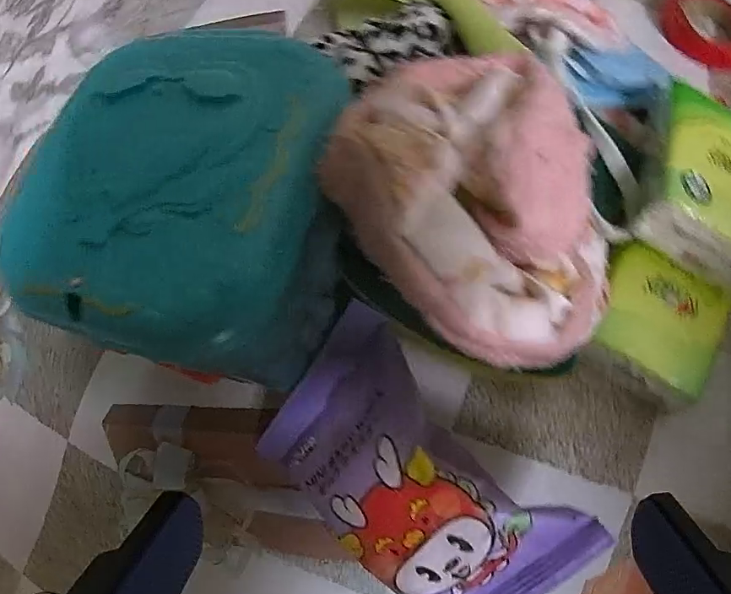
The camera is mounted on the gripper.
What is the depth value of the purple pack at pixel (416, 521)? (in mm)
Roughly 118 millimetres
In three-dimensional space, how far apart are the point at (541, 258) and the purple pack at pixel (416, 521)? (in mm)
Roughly 70 millimetres
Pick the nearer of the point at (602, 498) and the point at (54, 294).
The point at (54, 294)
